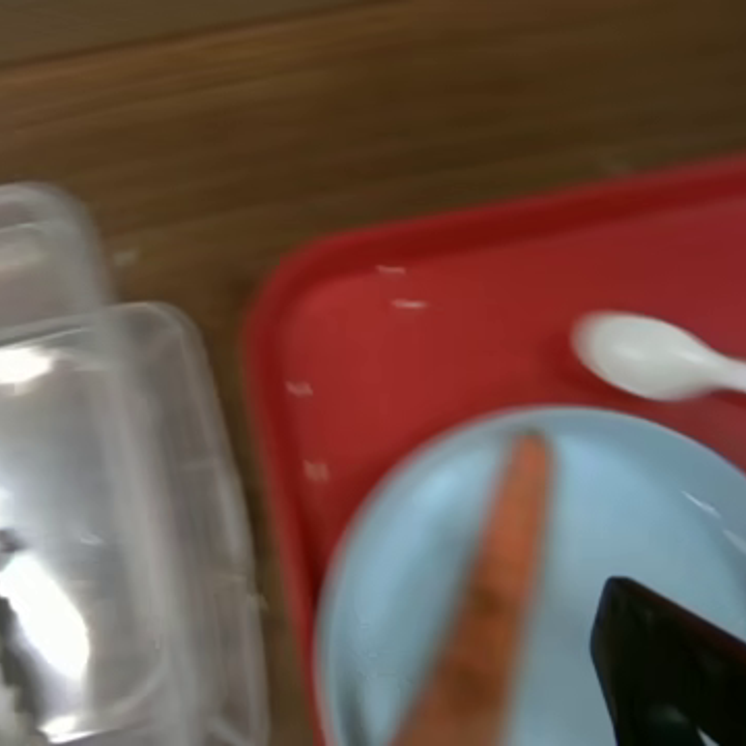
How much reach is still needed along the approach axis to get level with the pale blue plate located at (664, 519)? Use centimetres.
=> 13.7 cm.
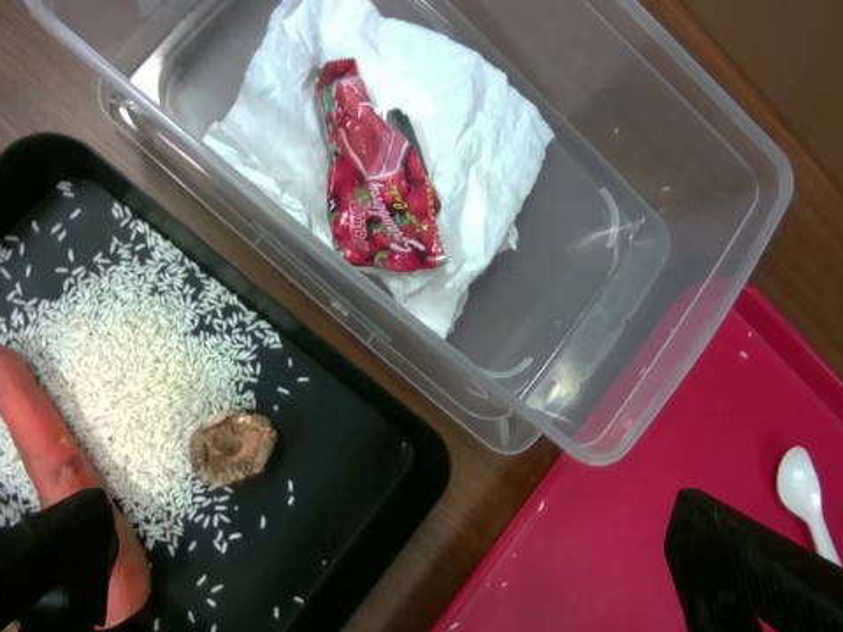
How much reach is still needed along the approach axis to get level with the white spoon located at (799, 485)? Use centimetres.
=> 22.8 cm.
